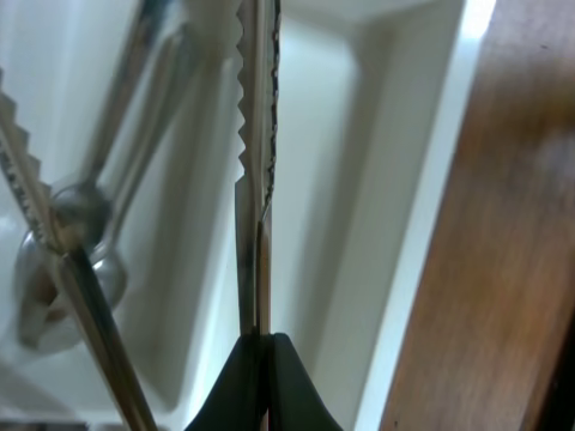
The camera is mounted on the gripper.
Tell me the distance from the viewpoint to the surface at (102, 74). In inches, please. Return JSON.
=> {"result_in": 7.8}
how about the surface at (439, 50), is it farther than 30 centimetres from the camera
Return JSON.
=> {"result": false}
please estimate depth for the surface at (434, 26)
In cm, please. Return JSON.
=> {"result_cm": 21.1}
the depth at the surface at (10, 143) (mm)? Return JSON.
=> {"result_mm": 187}
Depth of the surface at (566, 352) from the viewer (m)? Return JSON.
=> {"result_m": 0.326}
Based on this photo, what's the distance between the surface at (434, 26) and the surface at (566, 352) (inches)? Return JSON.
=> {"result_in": 11.2}
